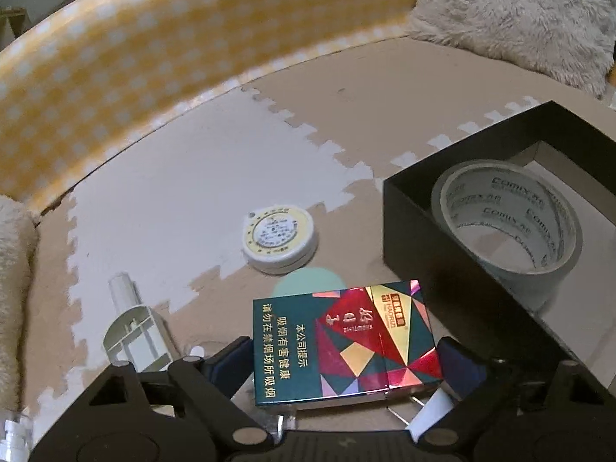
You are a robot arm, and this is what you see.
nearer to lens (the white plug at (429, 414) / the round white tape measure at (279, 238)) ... The white plug
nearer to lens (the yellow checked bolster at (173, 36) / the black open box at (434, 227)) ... The black open box
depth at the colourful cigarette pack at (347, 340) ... 0.138 m
